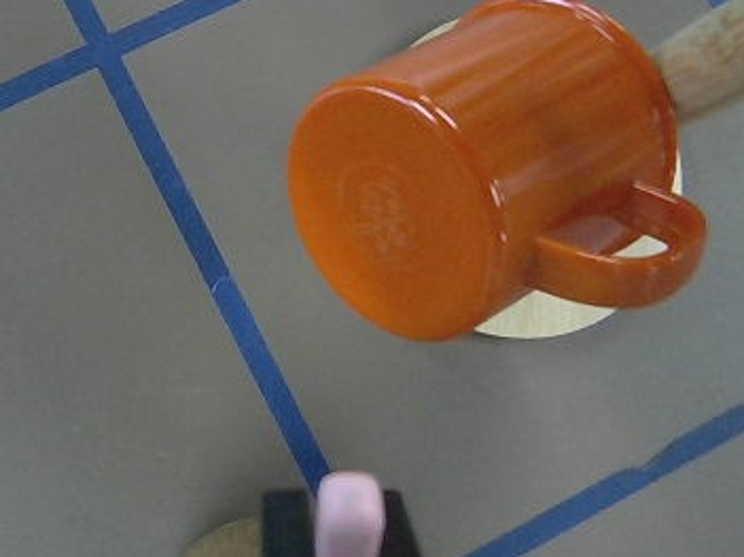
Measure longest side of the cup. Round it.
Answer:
9 centimeters.
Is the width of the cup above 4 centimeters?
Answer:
Yep.
